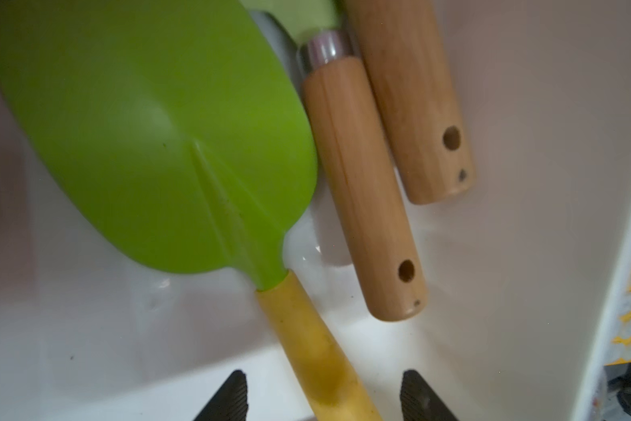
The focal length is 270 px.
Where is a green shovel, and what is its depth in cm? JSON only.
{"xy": [154, 136], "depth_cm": 8.0}
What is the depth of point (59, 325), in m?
0.092
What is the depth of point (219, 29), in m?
0.076
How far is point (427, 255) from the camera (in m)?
0.112
